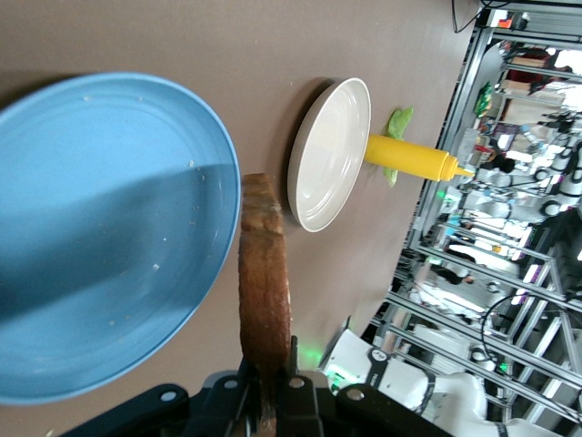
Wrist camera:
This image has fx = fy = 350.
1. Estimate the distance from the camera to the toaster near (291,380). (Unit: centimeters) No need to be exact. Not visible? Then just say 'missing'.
missing
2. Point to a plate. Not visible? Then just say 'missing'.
(100,237)
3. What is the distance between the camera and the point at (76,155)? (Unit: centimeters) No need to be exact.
18 cm
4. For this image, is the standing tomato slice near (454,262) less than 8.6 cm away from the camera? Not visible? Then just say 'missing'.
missing
